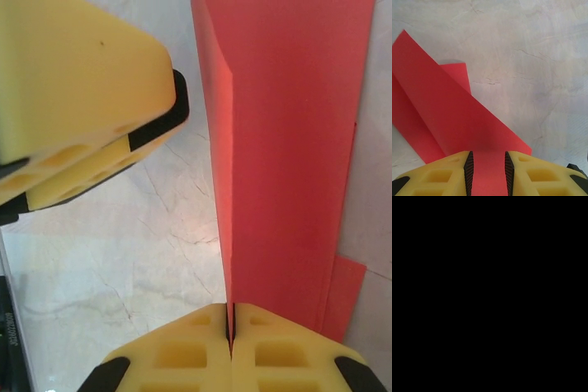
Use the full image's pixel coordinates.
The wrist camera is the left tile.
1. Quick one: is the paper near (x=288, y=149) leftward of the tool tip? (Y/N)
N.
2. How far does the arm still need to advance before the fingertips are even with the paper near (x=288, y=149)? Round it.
About 4 cm.
